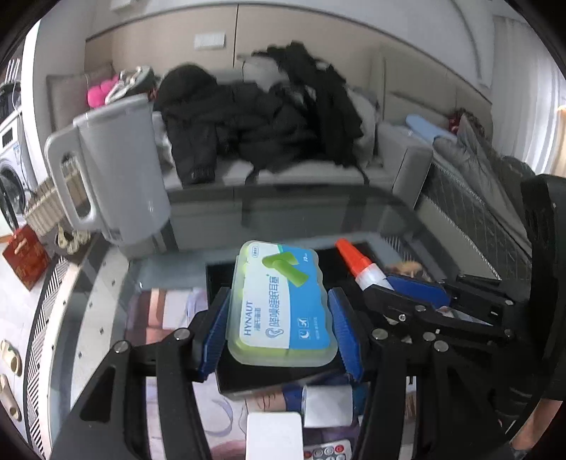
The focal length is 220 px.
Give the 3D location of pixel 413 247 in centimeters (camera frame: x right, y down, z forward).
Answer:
(24.7, 2.2, 35.2)

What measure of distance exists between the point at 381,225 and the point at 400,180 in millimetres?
547

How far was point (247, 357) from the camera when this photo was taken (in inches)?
3.50

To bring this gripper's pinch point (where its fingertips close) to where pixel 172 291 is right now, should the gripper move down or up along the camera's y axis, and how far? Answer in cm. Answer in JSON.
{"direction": "down", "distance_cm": 3.7}

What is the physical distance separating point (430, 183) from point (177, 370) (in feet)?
3.892

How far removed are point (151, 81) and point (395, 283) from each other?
4.184 ft

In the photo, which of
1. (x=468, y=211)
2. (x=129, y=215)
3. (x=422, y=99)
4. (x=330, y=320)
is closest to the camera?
(x=330, y=320)

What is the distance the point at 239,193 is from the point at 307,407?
1.335ft

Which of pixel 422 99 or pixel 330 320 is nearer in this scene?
pixel 330 320

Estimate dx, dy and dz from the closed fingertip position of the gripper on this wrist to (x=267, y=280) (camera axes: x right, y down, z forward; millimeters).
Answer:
(-7, -11, -18)

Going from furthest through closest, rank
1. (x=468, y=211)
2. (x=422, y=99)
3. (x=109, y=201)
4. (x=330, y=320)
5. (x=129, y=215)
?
1. (x=422, y=99)
2. (x=468, y=211)
3. (x=129, y=215)
4. (x=109, y=201)
5. (x=330, y=320)

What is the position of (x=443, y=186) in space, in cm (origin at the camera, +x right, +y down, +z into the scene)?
(77.9, -23.6, 81.8)

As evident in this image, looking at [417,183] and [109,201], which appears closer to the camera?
[109,201]

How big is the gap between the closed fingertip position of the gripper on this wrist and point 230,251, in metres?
0.202

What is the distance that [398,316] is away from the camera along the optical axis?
113 mm

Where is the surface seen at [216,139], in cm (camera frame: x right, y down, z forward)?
(-22.7, -33.2, 68.0)

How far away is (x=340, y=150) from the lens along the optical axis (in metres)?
0.752

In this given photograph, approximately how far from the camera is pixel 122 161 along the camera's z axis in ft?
0.771

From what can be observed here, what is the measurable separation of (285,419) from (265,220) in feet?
1.022

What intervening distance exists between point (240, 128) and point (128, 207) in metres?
0.584

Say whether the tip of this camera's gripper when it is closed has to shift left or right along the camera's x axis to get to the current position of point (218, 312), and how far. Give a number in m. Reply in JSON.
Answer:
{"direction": "left", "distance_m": 0.029}

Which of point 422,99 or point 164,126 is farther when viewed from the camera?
point 422,99

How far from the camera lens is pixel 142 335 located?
192mm

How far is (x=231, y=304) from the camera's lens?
0.105 metres

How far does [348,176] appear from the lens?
0.767 meters

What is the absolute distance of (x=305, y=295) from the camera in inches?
4.28

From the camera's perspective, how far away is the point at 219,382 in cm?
11.6
